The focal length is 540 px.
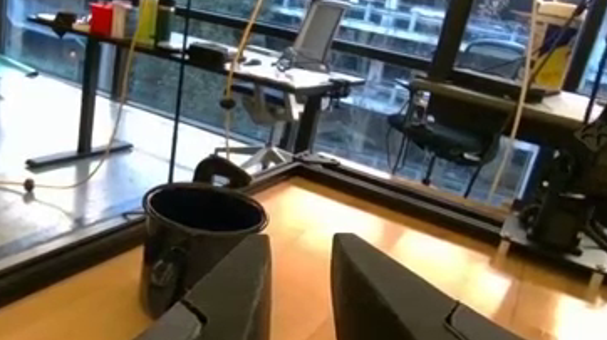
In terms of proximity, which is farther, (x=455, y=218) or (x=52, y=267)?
(x=455, y=218)

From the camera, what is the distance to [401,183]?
2.876 ft

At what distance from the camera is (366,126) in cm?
331.4

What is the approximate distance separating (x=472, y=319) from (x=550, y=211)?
71.0 cm

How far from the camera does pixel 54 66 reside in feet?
12.769

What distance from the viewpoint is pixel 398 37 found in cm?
316.8

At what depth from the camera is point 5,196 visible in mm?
2322

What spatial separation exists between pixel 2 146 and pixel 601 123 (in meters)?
2.905

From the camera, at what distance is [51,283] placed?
427mm

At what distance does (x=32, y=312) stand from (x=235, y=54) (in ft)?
6.374

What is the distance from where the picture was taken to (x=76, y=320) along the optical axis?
39.2 cm

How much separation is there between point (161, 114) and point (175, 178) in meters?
0.851

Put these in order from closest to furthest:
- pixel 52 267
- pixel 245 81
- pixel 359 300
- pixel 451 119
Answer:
pixel 359 300 → pixel 52 267 → pixel 451 119 → pixel 245 81

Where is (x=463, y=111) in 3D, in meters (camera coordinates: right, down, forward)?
(0.313, -0.117, 1.120)

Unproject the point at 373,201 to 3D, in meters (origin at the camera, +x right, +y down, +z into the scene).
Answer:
(0.100, 0.047, 0.825)

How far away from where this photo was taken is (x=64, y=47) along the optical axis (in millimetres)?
3831

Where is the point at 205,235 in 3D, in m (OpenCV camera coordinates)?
(-0.072, 0.047, 0.388)

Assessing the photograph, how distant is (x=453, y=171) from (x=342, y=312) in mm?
2972

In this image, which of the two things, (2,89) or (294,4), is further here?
(2,89)

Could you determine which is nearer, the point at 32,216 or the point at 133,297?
the point at 133,297

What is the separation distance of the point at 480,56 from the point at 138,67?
2.120 m

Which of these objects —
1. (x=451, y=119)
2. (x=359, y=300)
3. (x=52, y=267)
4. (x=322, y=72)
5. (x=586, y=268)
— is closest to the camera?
(x=359, y=300)

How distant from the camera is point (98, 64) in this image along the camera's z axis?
2.655m
